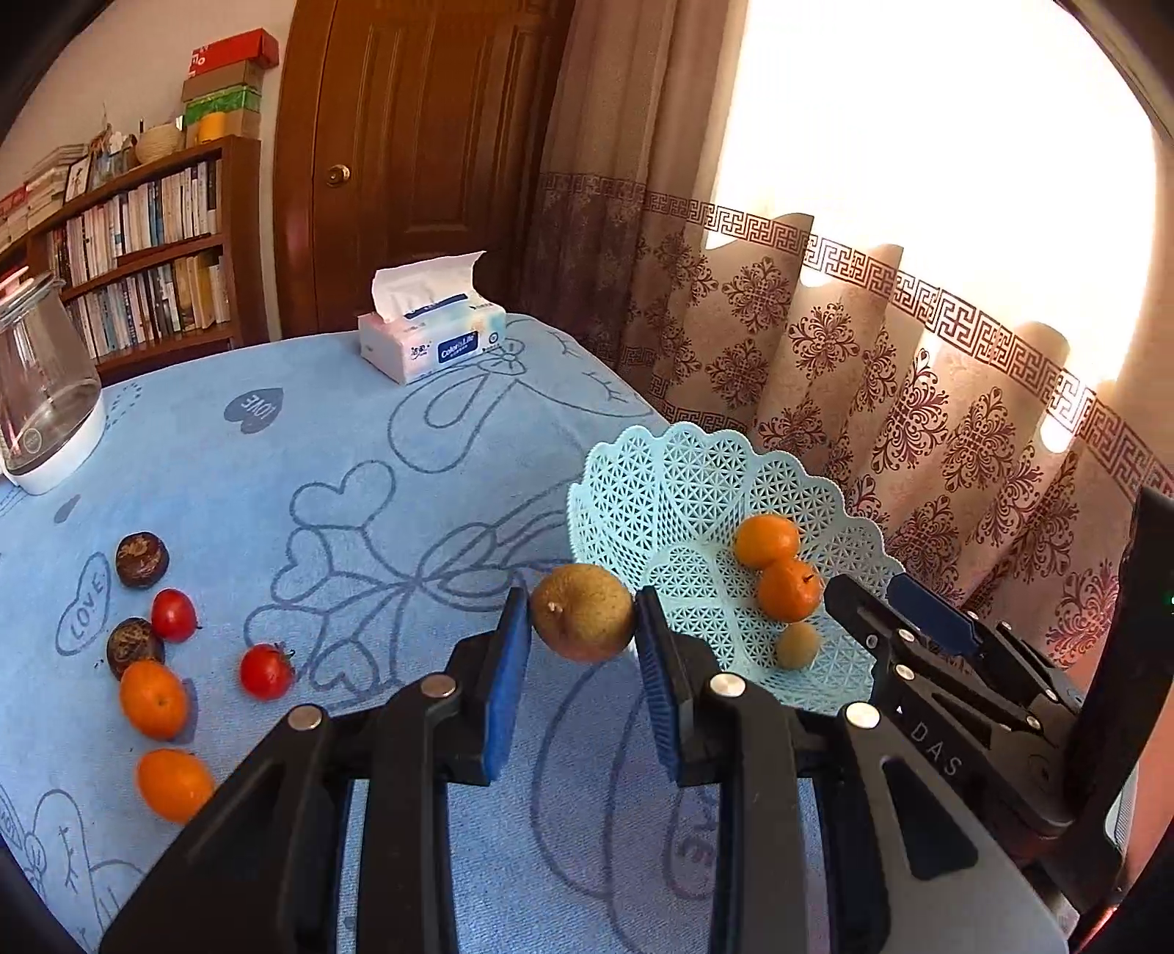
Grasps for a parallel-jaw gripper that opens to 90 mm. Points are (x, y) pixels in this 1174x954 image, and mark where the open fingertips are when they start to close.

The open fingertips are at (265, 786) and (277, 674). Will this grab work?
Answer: No

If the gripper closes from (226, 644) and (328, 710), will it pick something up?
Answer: Yes

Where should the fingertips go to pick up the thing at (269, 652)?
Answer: [[238, 710], [307, 639]]

